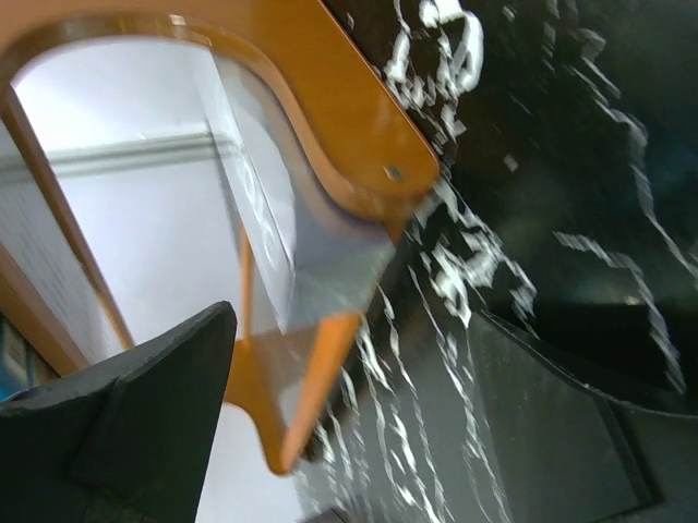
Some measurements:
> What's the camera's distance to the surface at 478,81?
Close to 12.7 centimeters.
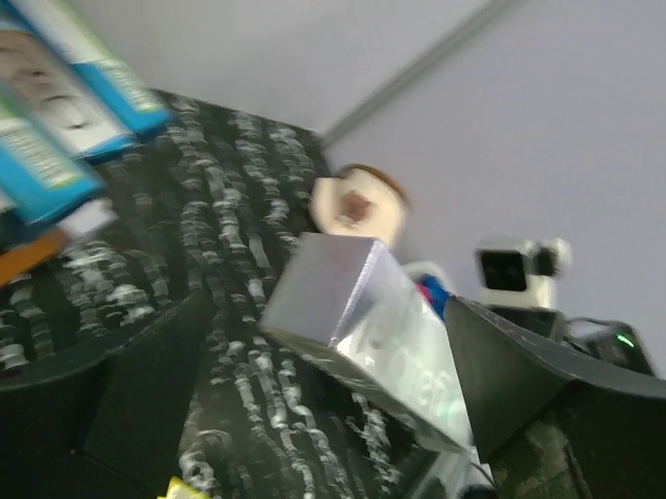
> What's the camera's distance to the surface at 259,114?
Close to 81.6 centimeters.
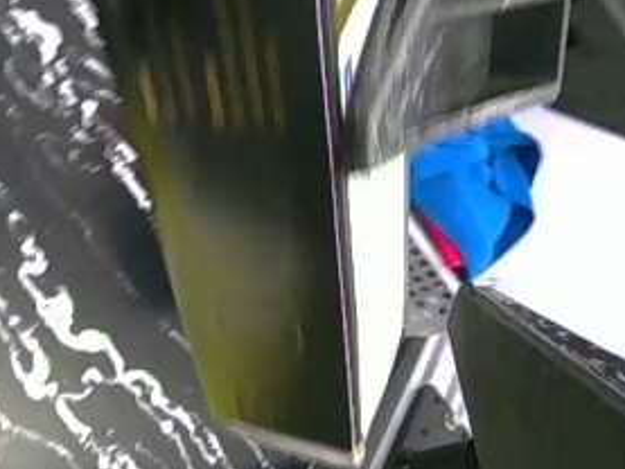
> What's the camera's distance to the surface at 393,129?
Close to 15.7 centimeters.
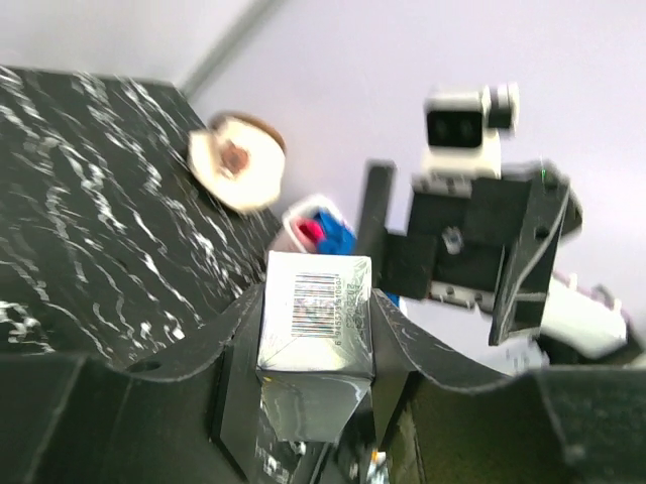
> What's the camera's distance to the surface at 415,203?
Close to 31.4 centimeters.
